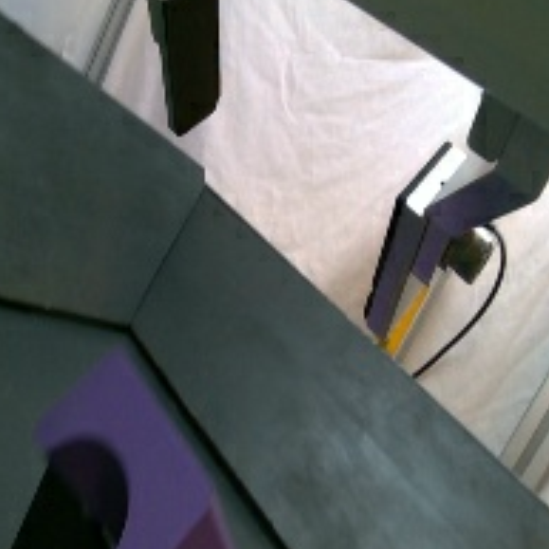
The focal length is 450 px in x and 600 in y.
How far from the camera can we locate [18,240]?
39.5cm

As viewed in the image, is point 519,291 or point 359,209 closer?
point 519,291

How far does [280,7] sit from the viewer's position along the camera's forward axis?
0.773m

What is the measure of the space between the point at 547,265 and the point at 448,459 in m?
0.229

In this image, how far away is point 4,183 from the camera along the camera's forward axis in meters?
0.390

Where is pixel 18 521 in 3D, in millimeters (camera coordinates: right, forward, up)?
(-144, 238, -104)

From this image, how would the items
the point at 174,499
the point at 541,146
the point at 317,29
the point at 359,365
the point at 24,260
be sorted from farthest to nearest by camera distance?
the point at 317,29, the point at 359,365, the point at 24,260, the point at 174,499, the point at 541,146

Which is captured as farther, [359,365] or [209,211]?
[209,211]

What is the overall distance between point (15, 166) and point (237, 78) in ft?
1.507

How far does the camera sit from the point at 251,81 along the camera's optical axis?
2.531 feet

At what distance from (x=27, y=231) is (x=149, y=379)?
16.2cm

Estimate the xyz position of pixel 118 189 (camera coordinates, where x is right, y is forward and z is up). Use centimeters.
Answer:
(-18.2, 51.0, 7.4)

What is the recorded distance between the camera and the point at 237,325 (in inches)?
20.13

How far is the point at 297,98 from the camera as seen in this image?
0.727 meters

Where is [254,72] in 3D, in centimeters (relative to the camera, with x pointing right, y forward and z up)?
(-3.5, 77.1, 26.1)

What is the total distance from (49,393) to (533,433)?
475 millimetres

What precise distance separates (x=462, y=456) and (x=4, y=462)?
392 millimetres

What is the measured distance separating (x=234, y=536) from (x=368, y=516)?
4.79 inches

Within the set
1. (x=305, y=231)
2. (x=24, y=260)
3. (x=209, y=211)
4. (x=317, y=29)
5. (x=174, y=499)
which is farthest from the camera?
(x=317, y=29)

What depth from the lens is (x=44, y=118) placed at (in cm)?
43.5

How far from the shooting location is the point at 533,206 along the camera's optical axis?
21.61 inches

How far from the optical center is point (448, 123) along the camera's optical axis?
0.614 meters

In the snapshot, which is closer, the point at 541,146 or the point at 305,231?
the point at 541,146
